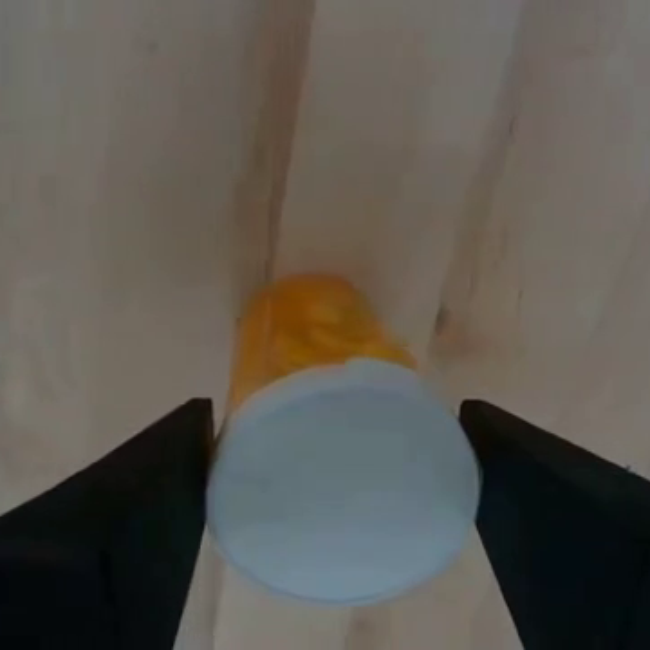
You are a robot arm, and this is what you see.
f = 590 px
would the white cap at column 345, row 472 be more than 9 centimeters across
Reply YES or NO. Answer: NO.
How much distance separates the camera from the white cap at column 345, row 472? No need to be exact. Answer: 9 centimeters.
